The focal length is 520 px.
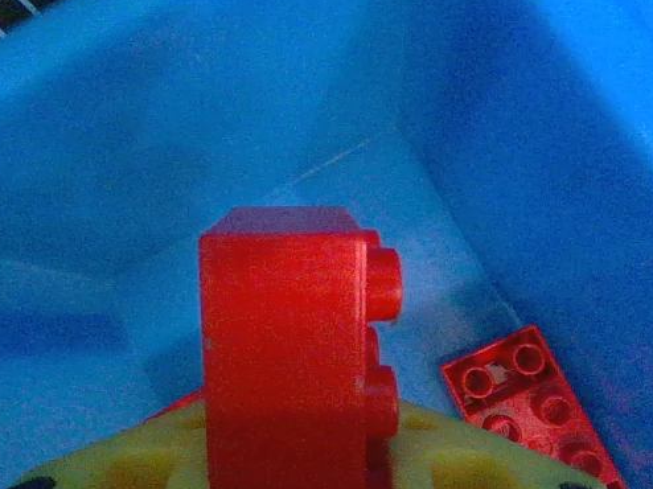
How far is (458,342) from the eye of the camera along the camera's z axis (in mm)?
177

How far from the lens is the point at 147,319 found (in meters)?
0.19

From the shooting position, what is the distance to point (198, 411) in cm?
8.2

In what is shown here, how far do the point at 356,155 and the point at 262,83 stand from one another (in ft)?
0.23

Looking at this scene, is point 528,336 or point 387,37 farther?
point 528,336

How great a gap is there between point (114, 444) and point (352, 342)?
3.7 centimetres

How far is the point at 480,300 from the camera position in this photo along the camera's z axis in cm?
17.8

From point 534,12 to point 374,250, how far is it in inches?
1.87

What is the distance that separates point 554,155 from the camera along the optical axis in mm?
100

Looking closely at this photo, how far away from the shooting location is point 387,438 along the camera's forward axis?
0.231 feet

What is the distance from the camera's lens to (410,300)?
180mm

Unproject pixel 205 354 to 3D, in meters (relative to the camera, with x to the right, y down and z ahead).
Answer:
(-0.015, 0.013, 0.061)

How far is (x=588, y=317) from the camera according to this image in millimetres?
122

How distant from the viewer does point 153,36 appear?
0.307ft

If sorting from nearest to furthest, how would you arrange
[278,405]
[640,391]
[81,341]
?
1. [278,405]
2. [640,391]
3. [81,341]

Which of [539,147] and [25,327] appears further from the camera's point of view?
[25,327]

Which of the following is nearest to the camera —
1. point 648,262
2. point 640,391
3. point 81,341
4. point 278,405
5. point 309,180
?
point 278,405

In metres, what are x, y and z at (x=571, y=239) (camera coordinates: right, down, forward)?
(0.052, -0.001, 0.111)

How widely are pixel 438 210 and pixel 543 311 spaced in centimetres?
5.3

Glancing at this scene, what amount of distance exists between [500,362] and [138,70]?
0.430 ft

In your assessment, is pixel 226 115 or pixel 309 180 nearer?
pixel 226 115

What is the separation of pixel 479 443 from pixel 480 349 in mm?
90

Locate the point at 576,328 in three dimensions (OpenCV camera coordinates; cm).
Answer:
(6.2, 2.1, 13.2)
